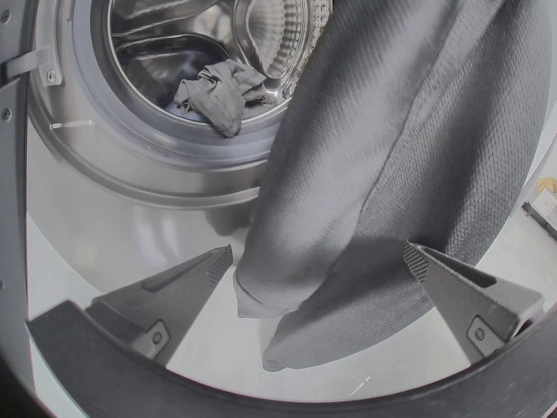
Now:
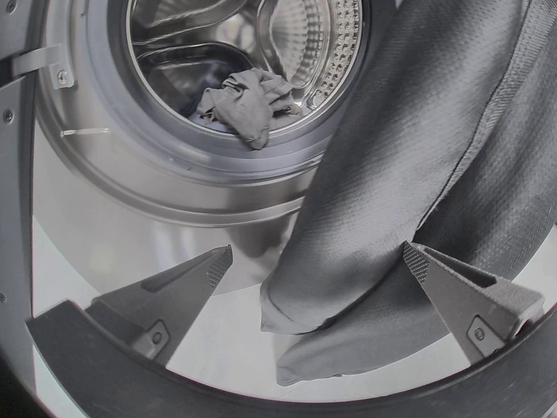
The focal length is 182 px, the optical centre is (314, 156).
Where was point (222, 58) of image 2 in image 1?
[199, 49]
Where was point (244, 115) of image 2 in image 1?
[216, 105]
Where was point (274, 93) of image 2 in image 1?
[247, 84]
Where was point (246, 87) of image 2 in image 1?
[218, 79]
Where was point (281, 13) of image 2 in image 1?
[260, 4]
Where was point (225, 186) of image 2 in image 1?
[200, 171]
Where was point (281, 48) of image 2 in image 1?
[259, 38]
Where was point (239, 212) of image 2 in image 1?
[213, 195]
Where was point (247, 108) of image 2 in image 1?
[219, 99]
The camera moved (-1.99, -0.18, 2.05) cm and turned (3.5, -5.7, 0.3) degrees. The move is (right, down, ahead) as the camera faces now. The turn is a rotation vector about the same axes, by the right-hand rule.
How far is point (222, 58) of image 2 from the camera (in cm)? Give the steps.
Match in image 1: (199, 49)
Lens distortion: too large to triangulate
Estimated depth ≈ 35.1 cm
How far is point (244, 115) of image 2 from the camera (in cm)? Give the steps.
Match in image 1: (216, 105)
Lens distortion: too large to triangulate
Estimated depth ≈ 21.1 cm
